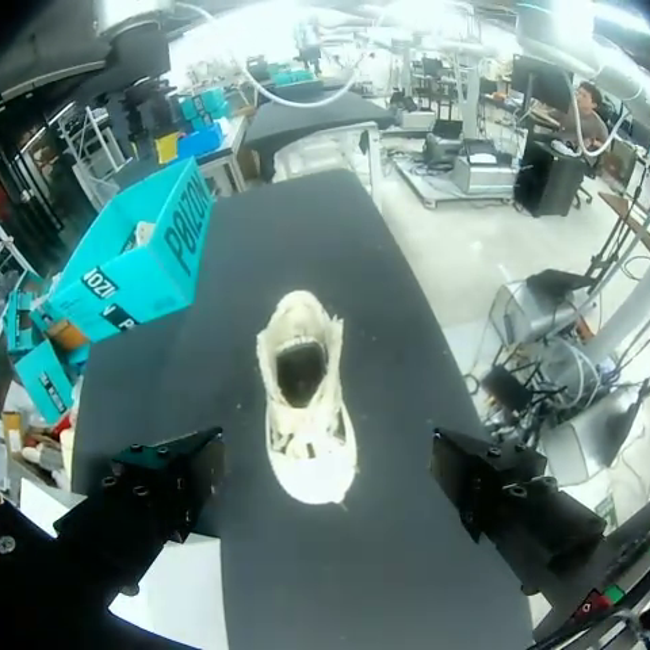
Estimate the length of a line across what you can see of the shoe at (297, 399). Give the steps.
Actual size ≈ 7.3 cm
Edges: (267, 402), (341, 395)
Apparent size = √((341 - 267)² + (402 - 395)²) = 74 px
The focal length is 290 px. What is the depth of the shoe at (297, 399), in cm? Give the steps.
Depth = focal length · actual size / apparent size = 290 · 7.3 / 74 = 28.6 cm
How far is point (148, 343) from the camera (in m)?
0.454
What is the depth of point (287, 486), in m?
0.264
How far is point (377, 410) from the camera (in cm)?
33.5
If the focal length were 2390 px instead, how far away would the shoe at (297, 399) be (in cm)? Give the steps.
Depth = focal length · actual size / apparent size = 2390 · 7.3 / 74 = 235.8 cm
